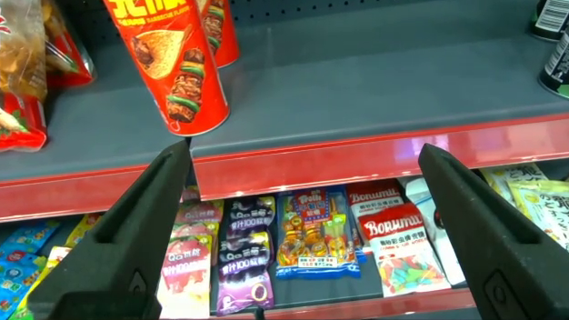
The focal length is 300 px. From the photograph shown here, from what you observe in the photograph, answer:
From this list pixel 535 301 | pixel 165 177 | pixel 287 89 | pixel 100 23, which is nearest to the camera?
pixel 535 301

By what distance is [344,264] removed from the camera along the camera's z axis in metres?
0.555

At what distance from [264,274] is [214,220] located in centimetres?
17.5

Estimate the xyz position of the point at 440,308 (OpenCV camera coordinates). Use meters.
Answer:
(0.293, 0.280, 0.546)

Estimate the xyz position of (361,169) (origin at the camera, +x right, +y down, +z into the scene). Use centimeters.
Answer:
(6.6, 0.8, 25.4)

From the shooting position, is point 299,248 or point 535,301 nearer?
point 535,301

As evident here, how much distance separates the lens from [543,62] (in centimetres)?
30.9

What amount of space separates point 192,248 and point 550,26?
64.3 centimetres

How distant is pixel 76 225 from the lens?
70.2cm

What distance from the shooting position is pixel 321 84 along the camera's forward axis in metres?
0.317

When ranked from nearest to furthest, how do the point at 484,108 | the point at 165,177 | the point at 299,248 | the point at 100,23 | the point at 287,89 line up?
the point at 165,177
the point at 484,108
the point at 287,89
the point at 100,23
the point at 299,248

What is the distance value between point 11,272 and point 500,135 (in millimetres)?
905

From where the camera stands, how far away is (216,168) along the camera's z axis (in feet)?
0.823

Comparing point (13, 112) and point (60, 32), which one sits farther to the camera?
point (60, 32)

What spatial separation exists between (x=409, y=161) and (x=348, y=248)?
36.4 centimetres

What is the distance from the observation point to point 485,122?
251 mm

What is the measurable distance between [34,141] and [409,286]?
592 millimetres

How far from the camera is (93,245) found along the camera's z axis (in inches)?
2.96

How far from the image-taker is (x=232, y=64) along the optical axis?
0.373 meters

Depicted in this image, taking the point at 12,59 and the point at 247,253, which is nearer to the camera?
the point at 12,59

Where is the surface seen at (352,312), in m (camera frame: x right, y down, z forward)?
(0.125, 0.282, 0.539)

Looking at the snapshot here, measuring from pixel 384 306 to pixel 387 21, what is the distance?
0.485m

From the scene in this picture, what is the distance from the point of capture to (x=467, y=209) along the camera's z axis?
0.091 m
